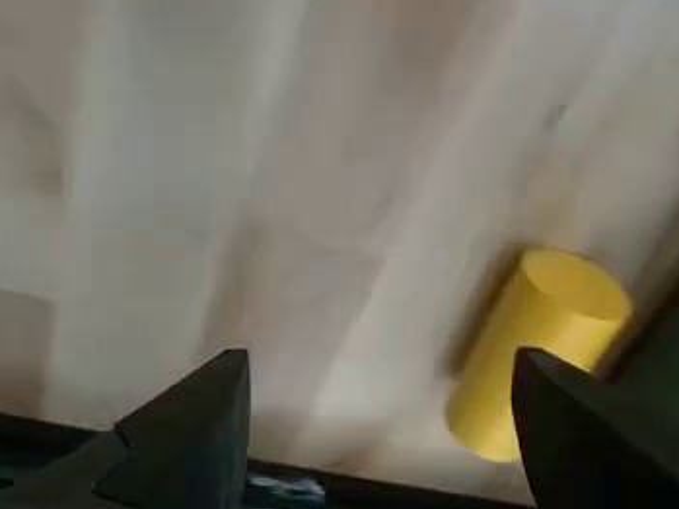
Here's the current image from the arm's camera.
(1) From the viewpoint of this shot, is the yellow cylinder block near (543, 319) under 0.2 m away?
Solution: Yes.
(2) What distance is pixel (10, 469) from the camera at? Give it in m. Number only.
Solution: 0.197
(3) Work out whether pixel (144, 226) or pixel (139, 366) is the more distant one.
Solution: pixel (139, 366)
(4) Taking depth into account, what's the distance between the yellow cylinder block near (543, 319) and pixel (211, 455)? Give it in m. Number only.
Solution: 0.111
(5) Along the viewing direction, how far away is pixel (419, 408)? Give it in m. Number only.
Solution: 0.221
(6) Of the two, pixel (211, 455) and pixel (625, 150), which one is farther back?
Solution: pixel (625, 150)
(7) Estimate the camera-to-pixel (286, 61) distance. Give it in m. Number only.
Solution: 0.145
